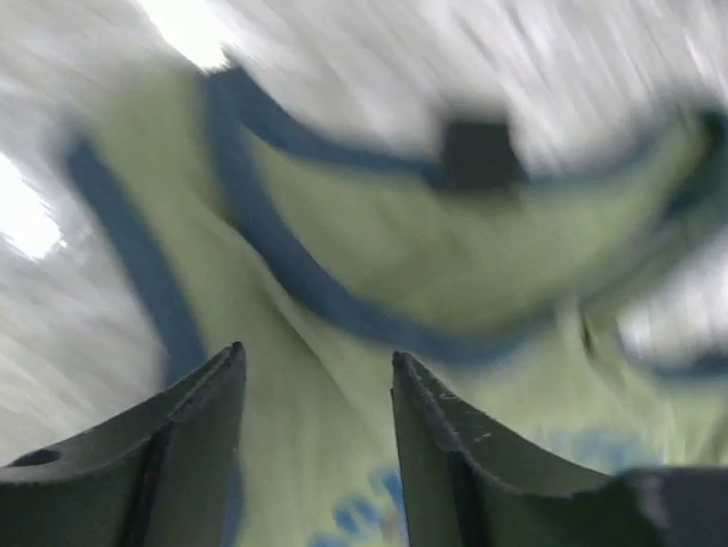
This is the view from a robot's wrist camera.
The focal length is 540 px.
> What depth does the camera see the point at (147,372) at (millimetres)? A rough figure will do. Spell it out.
Two hundred eighteen millimetres
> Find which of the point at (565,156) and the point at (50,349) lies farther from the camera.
The point at (565,156)
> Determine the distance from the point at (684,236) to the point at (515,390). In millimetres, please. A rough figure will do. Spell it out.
One hundred twenty-three millimetres
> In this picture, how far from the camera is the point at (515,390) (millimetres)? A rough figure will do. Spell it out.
Two hundred sixty-five millimetres
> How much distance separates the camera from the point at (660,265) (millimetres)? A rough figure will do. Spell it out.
Two hundred ninety-five millimetres
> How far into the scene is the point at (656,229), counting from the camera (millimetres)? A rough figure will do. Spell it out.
Two hundred eighty-seven millimetres
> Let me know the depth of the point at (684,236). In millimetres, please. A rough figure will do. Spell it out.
Two hundred eighty-nine millimetres
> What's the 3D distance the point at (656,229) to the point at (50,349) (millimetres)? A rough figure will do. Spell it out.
Two hundred ninety millimetres
